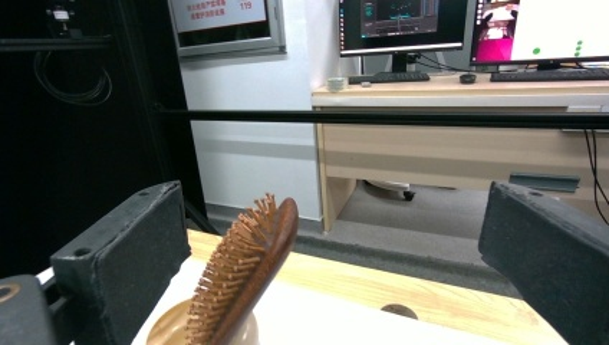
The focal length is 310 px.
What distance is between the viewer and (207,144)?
5.671 feet

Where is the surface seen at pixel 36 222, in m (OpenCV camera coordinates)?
(-1.046, 0.195, 1.214)

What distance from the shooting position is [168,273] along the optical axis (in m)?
0.08

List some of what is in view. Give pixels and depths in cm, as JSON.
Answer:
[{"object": "light wooden desk", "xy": [460, 135], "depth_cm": 123.5}, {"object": "framed sign", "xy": [221, 25], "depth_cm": 141.8}, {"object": "mouse", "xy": [468, 78], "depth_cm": 125.1}, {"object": "keyboard", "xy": [391, 76], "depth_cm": 150.9}, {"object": "white wall", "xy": [252, 151], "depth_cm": 162.6}]

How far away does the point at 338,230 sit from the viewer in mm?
1657

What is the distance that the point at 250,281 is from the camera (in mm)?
197

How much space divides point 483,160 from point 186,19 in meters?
1.47

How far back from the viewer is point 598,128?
79.3cm

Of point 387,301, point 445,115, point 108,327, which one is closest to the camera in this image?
point 108,327

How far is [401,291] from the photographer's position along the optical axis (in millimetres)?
438

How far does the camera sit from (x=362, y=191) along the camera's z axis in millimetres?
2052

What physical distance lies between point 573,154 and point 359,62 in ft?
4.16

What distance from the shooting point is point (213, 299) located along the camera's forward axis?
0.21 metres

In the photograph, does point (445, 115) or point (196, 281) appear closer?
point (196, 281)

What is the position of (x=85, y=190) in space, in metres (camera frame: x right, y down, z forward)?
(-0.955, 0.080, 1.358)

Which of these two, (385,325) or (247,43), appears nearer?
(385,325)

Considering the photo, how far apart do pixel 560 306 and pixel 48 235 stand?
5.339ft

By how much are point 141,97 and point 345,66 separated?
1.07m
